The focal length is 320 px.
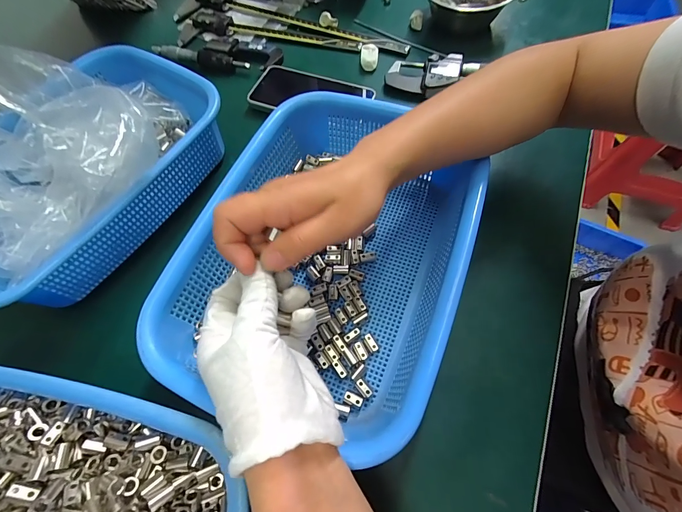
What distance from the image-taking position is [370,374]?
0.862 ft

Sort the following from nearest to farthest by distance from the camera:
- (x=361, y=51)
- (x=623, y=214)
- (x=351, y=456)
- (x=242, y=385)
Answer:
(x=242, y=385)
(x=351, y=456)
(x=361, y=51)
(x=623, y=214)

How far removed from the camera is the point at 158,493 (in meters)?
0.197

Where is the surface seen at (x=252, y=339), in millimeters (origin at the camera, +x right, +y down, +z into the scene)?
(-44, 41, 158)

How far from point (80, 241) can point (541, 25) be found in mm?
629

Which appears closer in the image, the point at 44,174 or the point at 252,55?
the point at 44,174

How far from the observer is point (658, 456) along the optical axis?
17.5cm

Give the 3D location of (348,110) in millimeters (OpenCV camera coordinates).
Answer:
(8, -142, 311)

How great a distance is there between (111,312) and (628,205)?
5.334ft

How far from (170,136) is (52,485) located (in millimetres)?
334

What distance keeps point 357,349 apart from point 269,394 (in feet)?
0.416

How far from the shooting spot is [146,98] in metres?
0.374

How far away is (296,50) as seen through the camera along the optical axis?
0.462 metres

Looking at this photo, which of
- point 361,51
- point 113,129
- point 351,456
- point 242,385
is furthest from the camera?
point 361,51

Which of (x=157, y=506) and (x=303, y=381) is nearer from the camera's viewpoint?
(x=303, y=381)

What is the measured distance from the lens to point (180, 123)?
1.225 feet

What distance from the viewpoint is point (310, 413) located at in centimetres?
15.4

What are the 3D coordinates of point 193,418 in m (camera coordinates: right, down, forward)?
(-0.091, 0.100, 0.197)

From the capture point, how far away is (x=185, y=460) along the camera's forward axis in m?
0.210

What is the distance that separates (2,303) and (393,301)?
31.0cm

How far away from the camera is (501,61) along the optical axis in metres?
0.246

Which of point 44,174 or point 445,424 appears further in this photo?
point 44,174

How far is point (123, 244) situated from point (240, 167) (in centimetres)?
14.4
